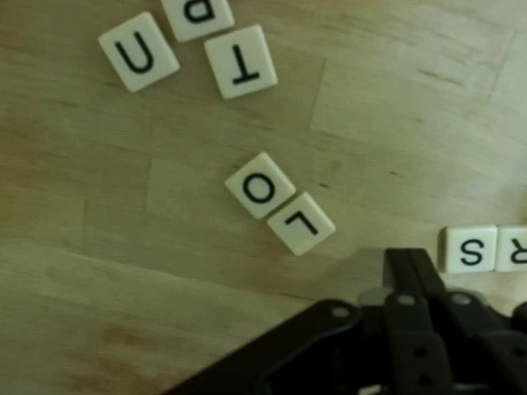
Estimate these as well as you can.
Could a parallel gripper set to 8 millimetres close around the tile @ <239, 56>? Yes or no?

No

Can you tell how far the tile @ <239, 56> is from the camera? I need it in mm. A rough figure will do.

149

